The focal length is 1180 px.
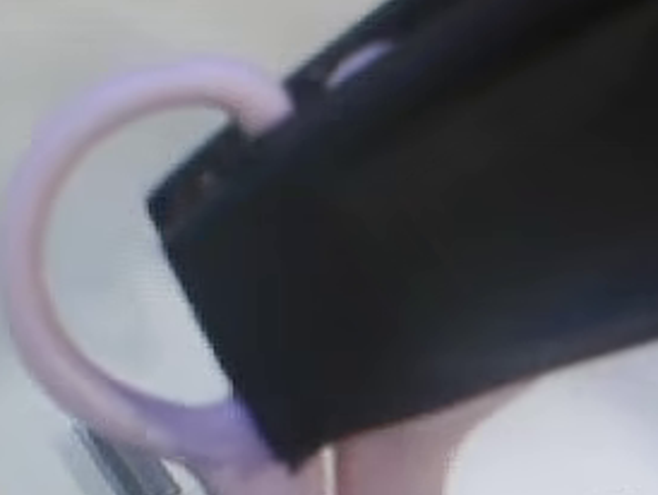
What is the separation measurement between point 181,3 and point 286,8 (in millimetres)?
45

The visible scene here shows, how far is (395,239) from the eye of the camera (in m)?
0.094

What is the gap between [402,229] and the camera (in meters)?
0.094

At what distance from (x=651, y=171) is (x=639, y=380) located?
377 millimetres

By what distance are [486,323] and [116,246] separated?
300 millimetres

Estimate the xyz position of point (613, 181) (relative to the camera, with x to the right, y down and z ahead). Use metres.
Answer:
(0.021, -0.005, 0.089)

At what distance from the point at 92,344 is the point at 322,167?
28.1 centimetres

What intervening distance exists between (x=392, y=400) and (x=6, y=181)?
0.986 feet

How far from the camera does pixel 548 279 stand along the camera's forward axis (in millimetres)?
93

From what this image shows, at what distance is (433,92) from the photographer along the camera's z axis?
8.9 cm

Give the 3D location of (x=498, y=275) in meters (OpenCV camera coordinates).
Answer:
(0.013, 0.002, 0.094)

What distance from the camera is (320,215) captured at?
0.094m

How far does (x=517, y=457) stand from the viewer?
16.01 inches

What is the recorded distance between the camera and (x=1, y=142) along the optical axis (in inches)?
15.20

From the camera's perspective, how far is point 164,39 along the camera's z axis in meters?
0.438

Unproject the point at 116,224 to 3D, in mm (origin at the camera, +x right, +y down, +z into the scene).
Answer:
(-70, -7, 388)

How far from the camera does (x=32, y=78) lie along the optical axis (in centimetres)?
40.5
